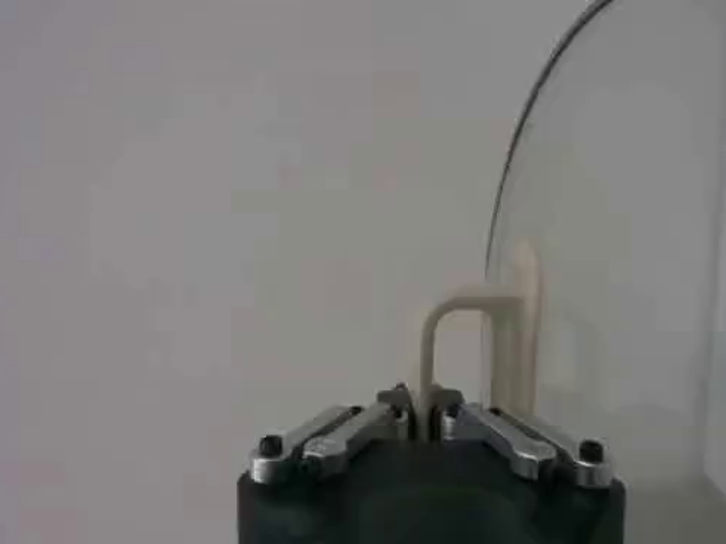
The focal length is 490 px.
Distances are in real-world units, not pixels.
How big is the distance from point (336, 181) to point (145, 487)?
1.391 ft

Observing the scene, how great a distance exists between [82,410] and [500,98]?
599mm

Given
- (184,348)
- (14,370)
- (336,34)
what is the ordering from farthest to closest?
(14,370) → (184,348) → (336,34)

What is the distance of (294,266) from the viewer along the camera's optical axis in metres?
0.539

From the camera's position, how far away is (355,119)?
0.524 m

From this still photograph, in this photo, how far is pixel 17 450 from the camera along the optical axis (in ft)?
2.051

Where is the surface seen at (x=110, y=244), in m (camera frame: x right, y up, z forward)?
(-0.289, 0.031, 0.581)

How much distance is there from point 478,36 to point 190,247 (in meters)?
0.382

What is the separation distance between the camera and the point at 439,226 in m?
0.509

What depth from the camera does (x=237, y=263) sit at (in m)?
0.551

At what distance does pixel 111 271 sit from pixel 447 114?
1.374 ft

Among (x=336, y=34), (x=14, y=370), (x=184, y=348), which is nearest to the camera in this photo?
(x=336, y=34)

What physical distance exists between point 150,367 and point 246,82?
0.340 m

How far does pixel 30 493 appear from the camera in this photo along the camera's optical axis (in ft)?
2.052

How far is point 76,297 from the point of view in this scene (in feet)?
1.964

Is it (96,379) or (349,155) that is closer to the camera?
(349,155)

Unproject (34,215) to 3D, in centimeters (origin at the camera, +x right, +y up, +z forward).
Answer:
(-38.2, 6.6, 59.6)

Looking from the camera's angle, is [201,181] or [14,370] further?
[14,370]

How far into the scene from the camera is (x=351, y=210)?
52.5 centimetres

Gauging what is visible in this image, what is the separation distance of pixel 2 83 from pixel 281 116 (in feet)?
1.078

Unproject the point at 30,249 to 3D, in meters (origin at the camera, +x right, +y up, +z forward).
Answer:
(-0.391, 0.027, 0.602)

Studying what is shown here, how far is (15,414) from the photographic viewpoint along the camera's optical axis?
2.040ft

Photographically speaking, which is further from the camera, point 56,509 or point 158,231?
point 56,509
